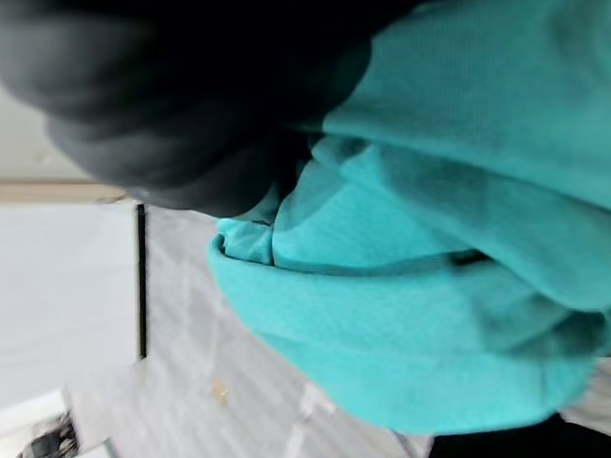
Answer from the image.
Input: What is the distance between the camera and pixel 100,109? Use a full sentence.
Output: The depth of pixel 100,109 is 63 mm.
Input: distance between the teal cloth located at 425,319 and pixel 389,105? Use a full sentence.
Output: The direct distance between the teal cloth located at 425,319 and pixel 389,105 works out to 51 mm.
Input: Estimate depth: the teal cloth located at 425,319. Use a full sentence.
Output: As far as I can tell, the teal cloth located at 425,319 is 71 mm from the camera.
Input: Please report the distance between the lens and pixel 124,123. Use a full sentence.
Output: From where the picture was taken, pixel 124,123 is about 67 mm away.
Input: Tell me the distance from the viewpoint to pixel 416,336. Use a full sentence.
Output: From where the picture was taken, pixel 416,336 is about 73 mm away.
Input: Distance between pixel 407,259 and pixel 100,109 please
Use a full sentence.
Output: A straight line from pixel 407,259 to pixel 100,109 would be 75 mm long.
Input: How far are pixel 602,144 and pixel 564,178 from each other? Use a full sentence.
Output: The direct distance between pixel 602,144 and pixel 564,178 works out to 25 mm.
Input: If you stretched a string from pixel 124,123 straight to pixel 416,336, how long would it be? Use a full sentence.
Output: A string stretched from pixel 124,123 to pixel 416,336 would measure 84 mm.
